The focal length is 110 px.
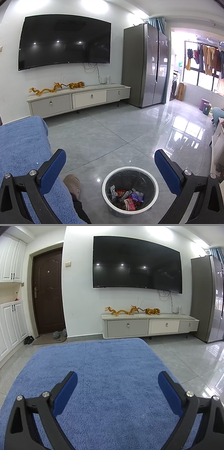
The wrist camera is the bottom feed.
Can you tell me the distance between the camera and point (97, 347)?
1.519 feet

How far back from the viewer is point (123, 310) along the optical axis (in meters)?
1.485

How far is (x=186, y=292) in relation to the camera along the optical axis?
160.1 cm

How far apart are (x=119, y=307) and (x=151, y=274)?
75.0 centimetres

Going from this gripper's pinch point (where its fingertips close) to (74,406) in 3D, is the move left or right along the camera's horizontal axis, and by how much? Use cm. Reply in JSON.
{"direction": "left", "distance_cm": 9.9}

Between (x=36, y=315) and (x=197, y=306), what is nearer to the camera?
(x=197, y=306)

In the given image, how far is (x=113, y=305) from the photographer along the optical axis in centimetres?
153.9

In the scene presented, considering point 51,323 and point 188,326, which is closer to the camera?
point 188,326

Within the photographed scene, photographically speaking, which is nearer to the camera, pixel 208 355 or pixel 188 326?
pixel 208 355

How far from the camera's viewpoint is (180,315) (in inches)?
64.80

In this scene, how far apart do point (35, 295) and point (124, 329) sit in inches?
83.44

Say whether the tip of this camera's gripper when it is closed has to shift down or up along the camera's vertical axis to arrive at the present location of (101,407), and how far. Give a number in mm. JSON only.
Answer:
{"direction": "down", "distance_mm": 116}

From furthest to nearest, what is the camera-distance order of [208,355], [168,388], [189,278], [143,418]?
[189,278], [208,355], [143,418], [168,388]

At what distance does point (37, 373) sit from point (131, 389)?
0.332m

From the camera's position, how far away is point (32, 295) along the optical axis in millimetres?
1769

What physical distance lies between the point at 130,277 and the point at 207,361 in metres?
1.625

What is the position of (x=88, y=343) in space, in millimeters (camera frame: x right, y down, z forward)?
(-113, 25, 506)

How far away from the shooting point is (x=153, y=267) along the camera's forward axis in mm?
1314

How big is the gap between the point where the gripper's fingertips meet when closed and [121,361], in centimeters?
23.9

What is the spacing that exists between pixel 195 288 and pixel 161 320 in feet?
3.988

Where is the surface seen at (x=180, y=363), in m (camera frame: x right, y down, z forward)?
(0.789, 0.291, 1.019)

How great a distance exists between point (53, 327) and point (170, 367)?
2.320m

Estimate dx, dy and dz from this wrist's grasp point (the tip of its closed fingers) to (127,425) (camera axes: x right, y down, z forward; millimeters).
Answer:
(20, 134, 26)

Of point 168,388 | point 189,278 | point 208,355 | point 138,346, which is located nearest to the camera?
point 168,388

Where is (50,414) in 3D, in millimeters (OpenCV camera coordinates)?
(-39, 46, 44)

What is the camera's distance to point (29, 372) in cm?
30.2

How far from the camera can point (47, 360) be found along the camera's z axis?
0.376 m
